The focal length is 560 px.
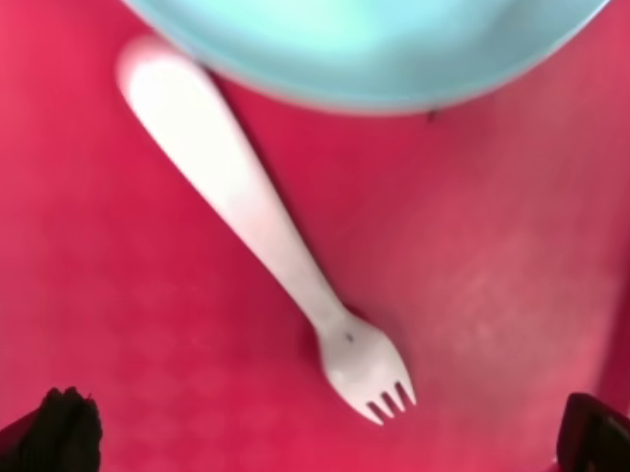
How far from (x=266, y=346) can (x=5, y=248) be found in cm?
8.6

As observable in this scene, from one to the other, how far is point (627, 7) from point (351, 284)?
0.134 m

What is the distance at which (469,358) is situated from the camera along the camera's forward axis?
22.2 cm

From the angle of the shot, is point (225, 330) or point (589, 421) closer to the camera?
point (589, 421)

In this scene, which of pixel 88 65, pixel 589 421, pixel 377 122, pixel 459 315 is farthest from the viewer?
pixel 459 315

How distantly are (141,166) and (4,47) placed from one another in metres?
0.045

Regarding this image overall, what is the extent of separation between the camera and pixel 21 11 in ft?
0.457

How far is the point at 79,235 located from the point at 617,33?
0.189m

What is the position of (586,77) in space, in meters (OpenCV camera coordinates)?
(0.095, -0.056, 0.191)

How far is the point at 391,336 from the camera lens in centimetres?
20.8

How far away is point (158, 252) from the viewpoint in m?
0.171

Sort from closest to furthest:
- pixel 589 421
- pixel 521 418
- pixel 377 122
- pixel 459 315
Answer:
1. pixel 589 421
2. pixel 377 122
3. pixel 459 315
4. pixel 521 418

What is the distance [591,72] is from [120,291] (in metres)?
0.174

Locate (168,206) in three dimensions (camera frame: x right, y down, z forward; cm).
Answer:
(-4.4, -0.9, 16.7)

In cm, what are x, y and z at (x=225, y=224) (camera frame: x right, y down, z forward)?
(-2.8, -0.4, 17.4)

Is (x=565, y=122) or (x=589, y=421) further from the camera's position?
(x=565, y=122)

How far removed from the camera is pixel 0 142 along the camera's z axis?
14.9 centimetres

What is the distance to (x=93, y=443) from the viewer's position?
9.8 centimetres

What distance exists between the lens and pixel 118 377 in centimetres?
18.3

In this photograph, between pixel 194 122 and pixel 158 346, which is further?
pixel 158 346

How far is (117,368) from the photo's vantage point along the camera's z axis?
0.182 meters

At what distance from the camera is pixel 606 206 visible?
0.214 m

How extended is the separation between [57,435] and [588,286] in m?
0.208
